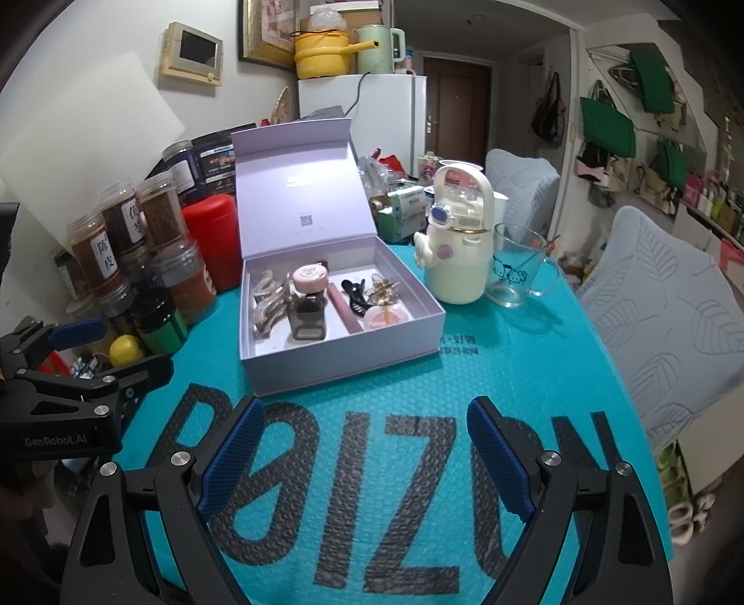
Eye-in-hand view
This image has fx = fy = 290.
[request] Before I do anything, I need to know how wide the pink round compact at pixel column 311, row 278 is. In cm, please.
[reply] 4.7 cm
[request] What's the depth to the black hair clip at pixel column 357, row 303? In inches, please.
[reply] 15.0 in
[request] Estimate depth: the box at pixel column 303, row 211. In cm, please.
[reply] 44.3 cm
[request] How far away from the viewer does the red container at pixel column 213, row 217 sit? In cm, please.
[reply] 37.4 cm
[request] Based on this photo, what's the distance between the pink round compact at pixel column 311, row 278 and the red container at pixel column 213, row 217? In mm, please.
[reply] 190 mm
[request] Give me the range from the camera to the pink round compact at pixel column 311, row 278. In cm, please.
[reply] 37.4 cm
